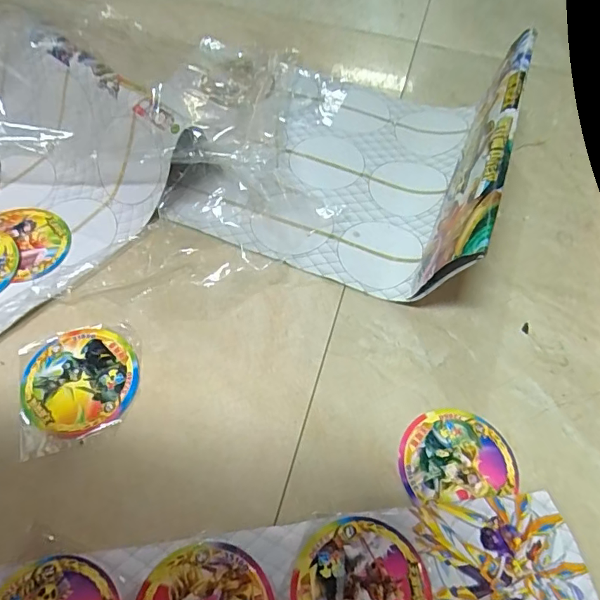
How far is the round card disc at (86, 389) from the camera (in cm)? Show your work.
Endpoints: (20, 381), (139, 380)
Actual size ~ 10.4 cm
Apparent size = sqrt((139 - 20)**2 + (381 - 380)**2) = 119 px
Focal length ~ 480 px
Distance from the camera = focal length * actual size / apparent size = 480 * 10.4 / 119 = 41.9 cm
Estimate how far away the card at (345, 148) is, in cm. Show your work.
Endpoints: (172, 165), (508, 165)
Actual size ~ 36.6 cm
Apparent size = 508 - 172 = 336 px
Distance from the camera = focal length * actual size / apparent size = 480 * 36.6 / 336 = 52.3 cm
